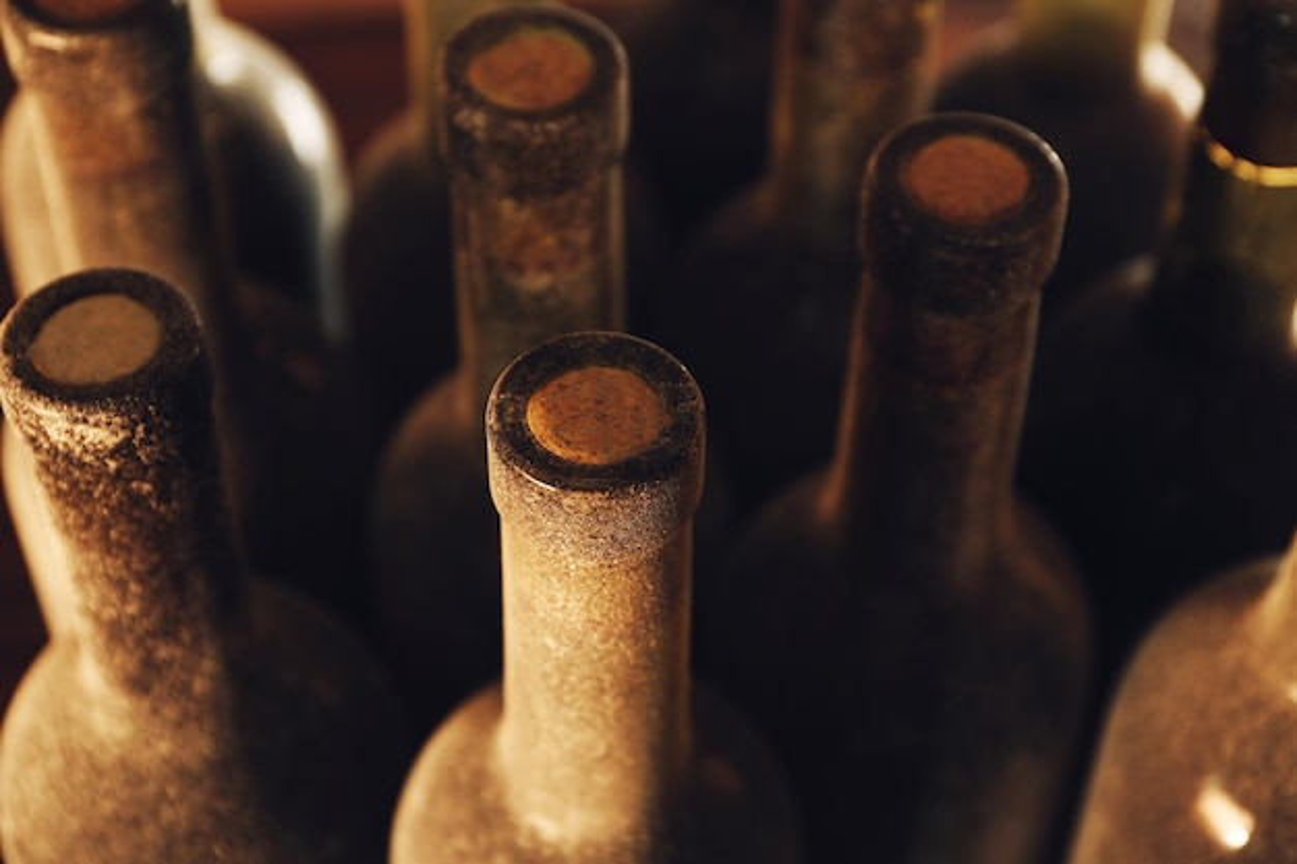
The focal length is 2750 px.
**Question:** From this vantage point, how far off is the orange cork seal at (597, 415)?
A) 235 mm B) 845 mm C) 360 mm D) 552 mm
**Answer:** C) 360 mm

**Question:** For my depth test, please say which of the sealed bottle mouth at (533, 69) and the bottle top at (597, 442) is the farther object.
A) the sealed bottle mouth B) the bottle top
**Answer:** A) the sealed bottle mouth

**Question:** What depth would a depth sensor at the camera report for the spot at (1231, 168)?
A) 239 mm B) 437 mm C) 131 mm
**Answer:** B) 437 mm

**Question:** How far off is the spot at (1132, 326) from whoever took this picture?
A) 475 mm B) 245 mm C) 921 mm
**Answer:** A) 475 mm

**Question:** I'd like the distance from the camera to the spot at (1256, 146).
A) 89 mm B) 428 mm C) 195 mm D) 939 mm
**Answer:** B) 428 mm

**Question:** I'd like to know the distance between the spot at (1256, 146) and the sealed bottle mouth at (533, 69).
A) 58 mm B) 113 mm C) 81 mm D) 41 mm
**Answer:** B) 113 mm

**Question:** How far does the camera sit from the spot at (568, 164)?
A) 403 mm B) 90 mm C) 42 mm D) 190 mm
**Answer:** A) 403 mm

